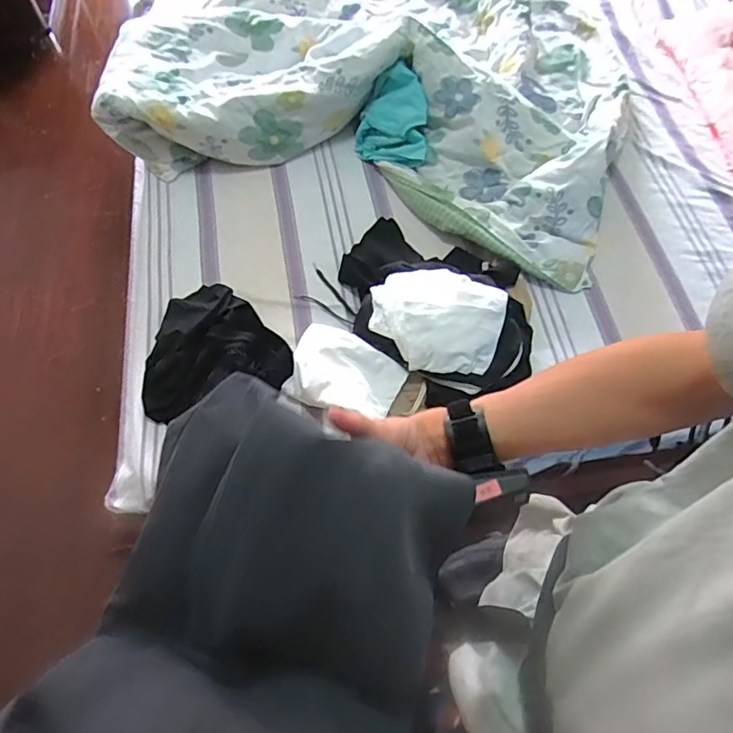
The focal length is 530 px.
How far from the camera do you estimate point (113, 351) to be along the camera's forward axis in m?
1.512

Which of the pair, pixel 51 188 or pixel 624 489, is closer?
pixel 624 489

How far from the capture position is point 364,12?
1602 mm

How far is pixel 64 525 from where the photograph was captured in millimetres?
1416

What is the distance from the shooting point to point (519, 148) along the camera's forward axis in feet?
4.472

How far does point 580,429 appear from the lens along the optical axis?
1.483ft

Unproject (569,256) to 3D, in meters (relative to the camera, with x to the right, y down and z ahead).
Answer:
(0.488, -0.266, 1.262)

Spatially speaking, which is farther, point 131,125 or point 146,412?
point 131,125

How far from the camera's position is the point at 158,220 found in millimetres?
1313

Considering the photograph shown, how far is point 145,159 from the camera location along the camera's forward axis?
135.4 centimetres

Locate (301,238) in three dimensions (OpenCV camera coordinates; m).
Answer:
(-0.163, -0.323, 1.296)

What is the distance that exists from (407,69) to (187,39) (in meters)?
0.593

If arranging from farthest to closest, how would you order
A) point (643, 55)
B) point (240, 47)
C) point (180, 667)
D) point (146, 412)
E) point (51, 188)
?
point (51, 188)
point (643, 55)
point (240, 47)
point (146, 412)
point (180, 667)

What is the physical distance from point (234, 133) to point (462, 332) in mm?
768

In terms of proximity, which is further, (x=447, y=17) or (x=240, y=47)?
(x=447, y=17)

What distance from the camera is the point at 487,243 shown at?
1.260 metres

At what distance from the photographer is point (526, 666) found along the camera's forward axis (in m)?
0.459

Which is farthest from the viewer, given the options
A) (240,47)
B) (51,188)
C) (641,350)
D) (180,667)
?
(51,188)

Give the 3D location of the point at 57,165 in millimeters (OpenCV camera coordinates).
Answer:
(-1131, -737, 1859)

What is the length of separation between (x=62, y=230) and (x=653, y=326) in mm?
1852

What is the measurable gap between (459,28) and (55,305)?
5.003 feet

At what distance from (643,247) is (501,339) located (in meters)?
0.486

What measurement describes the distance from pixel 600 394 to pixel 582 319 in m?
0.898
